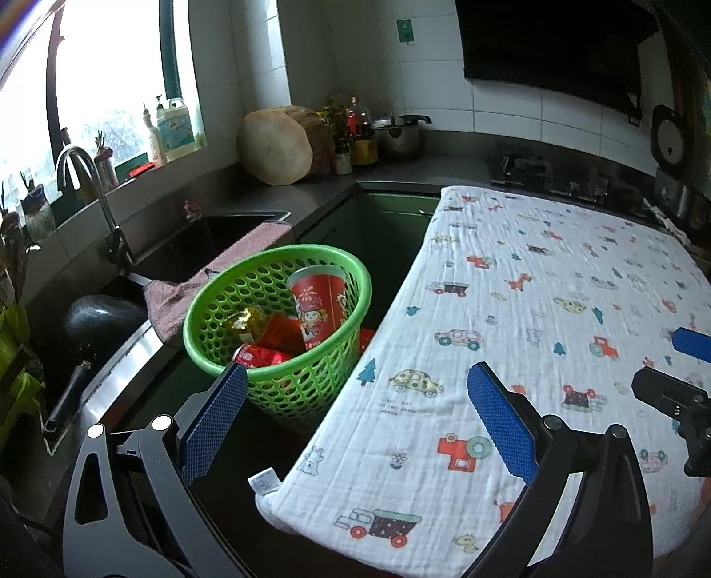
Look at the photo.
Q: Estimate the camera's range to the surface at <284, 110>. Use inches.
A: 29.6
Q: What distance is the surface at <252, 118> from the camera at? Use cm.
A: 81.0
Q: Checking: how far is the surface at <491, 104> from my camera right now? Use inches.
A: 36.3
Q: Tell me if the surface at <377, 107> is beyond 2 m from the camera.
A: No
